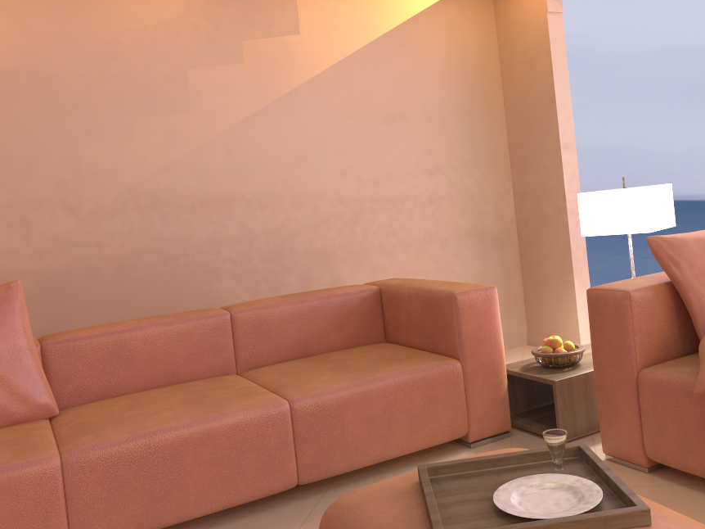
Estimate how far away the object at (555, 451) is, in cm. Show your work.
Endpoints: (562, 429), (556, 469)
Actual size ≈ 10.0 cm
Apparent size = √((562 − 556)² + (469 − 429)²) = 40 px
Focal length ≈ 730 px
Depth = focal length × actual size ÷ apparent size = 730 × 10.0 ÷ 40 = 182.5 cm
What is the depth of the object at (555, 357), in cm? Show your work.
Endpoints: (531, 353), (584, 350)
Actual size ≈ 23.7 cm
Apparent size = √((584 − 531)² + (353 − 350)²) = 53 px
Depth = focal length × actual size ÷ apparent size = 730 × 23.7 ÷ 53 = 326.4 cm
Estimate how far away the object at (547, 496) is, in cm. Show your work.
Endpoints: (493, 496), (602, 496)
Actual size ≈ 24.2 cm
Apparent size = 602 − 493 = 109 px
Depth = focal length × actual size ÷ apparent size = 730 × 24.2 ÷ 109 = 162.1 cm
